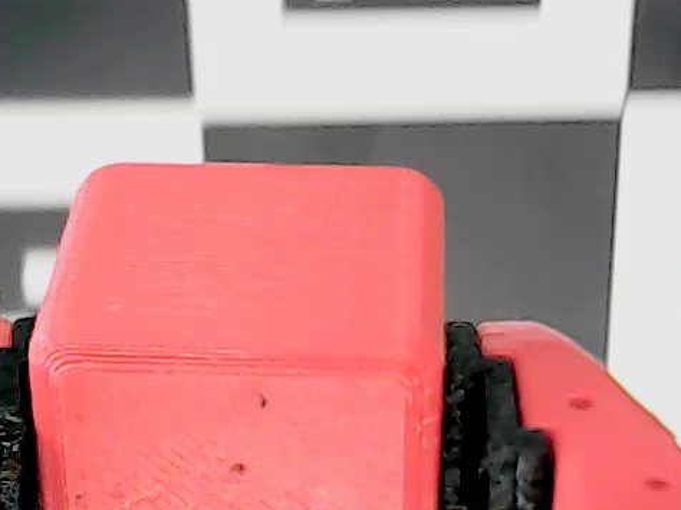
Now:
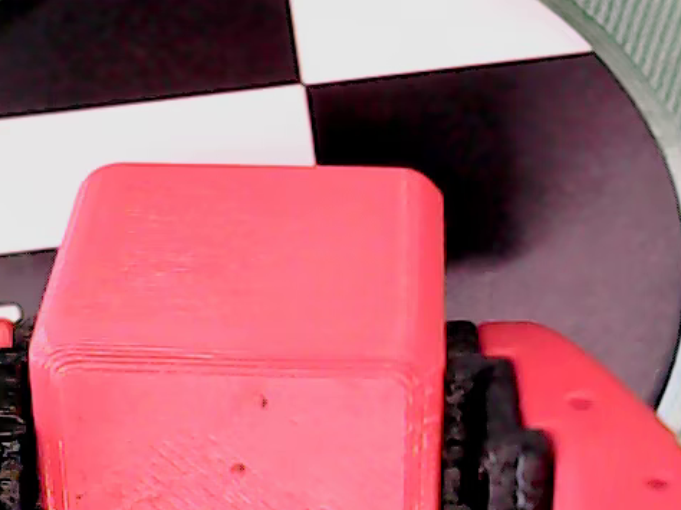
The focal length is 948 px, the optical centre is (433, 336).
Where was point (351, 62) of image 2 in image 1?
out of view
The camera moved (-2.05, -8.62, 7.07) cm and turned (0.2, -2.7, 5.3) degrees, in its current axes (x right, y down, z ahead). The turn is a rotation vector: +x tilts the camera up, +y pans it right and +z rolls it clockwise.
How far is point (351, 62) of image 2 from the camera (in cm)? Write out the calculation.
In image 1: out of view, so can't triangulate
Estimated depth ≈ 7.6 cm
